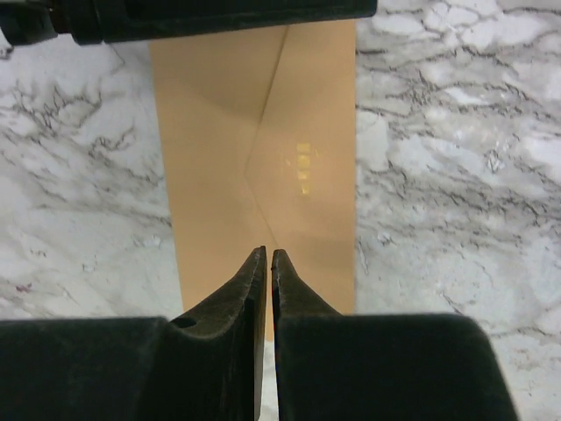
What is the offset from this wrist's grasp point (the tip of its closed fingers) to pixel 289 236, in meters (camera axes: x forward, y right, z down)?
(0.053, 0.010, -0.006)

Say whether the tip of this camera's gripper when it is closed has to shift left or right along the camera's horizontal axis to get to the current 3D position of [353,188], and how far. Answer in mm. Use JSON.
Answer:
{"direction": "right", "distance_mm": 45}

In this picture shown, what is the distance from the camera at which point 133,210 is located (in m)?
0.22

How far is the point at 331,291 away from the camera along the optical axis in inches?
8.18

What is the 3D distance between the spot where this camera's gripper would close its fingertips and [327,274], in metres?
0.07

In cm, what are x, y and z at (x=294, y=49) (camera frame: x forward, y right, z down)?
(17.5, 0.6, -8.3)

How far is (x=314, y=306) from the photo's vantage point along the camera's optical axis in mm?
86

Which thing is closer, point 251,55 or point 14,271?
point 251,55

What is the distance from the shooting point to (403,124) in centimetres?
17.9

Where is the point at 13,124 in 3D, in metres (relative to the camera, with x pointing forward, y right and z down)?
(0.212, -0.168, -0.055)

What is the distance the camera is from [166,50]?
7.25 inches

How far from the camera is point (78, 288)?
0.784 feet

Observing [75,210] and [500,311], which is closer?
[500,311]

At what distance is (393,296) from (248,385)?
0.15 metres

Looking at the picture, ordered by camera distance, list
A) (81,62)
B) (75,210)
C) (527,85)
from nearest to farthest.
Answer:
(527,85) < (81,62) < (75,210)

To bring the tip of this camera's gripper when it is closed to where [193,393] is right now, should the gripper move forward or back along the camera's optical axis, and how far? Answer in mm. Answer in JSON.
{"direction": "back", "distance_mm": 105}

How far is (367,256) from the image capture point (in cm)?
20.1

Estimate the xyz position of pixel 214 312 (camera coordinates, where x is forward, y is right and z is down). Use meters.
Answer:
(0.082, -0.017, 0.024)

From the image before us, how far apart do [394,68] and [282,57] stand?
5.7cm

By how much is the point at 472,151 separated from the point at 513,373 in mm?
140

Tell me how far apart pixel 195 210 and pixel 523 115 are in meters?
0.18

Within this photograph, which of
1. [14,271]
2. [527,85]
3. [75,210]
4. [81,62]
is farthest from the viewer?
[14,271]

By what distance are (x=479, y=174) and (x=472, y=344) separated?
0.565 ft

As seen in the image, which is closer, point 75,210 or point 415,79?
point 415,79

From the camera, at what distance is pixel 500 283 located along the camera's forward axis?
0.637 feet

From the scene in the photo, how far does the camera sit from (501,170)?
0.18 m

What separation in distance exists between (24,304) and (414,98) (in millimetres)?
296
